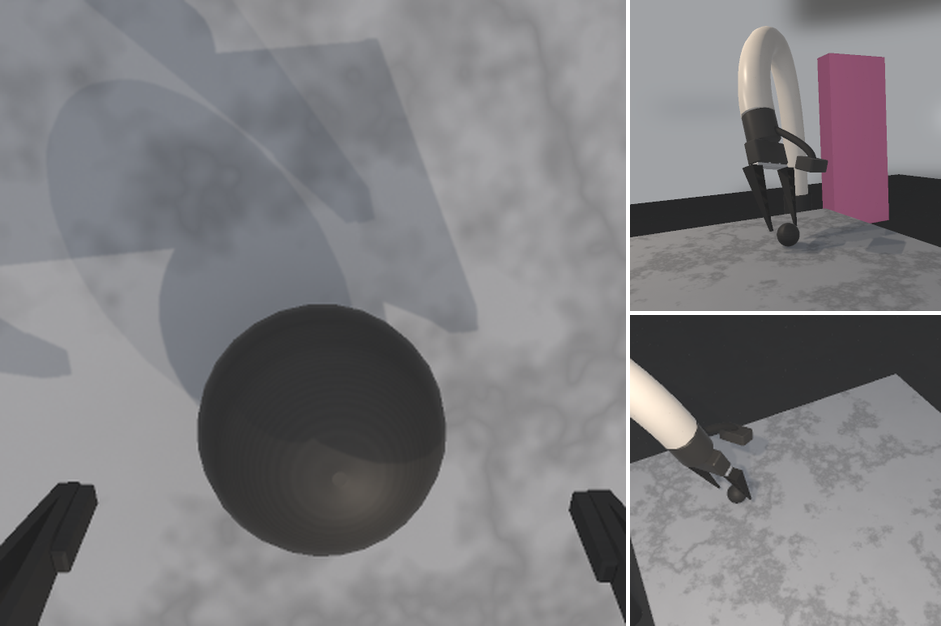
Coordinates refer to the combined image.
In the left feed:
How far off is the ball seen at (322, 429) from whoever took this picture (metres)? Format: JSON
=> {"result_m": 0.101}
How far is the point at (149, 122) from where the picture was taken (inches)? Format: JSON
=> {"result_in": 5.1}
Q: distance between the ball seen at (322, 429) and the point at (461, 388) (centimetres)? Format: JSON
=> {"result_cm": 5.5}
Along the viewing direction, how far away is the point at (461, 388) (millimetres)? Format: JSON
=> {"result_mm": 147}
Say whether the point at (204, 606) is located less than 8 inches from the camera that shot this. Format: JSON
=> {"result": true}
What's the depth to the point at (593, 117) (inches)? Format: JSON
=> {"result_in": 5.5}
